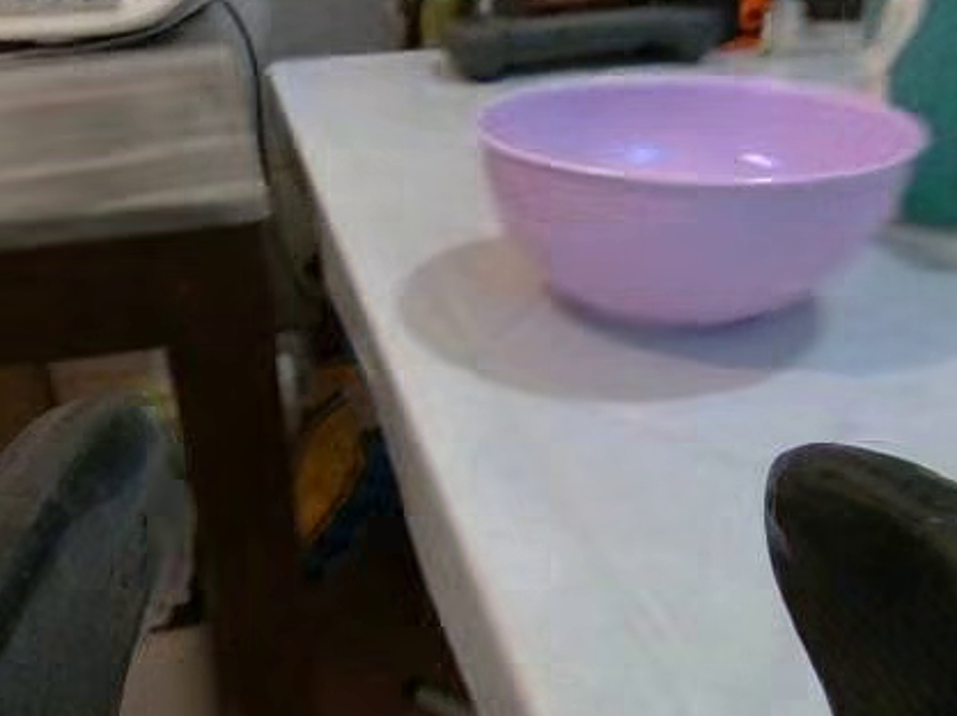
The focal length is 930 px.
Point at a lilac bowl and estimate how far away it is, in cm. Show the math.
Position in the image: (671, 198)
Endpoints: (496, 199), (896, 199)
Size in the image = 896 − 496 = 400 px
Real size ≈ 11.8 cm
Depth = focal length × real size / size in the image = 930 × 11.8 / 400 = 27.4 cm
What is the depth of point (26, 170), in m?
0.493
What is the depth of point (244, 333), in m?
0.508
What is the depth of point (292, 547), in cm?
61.1
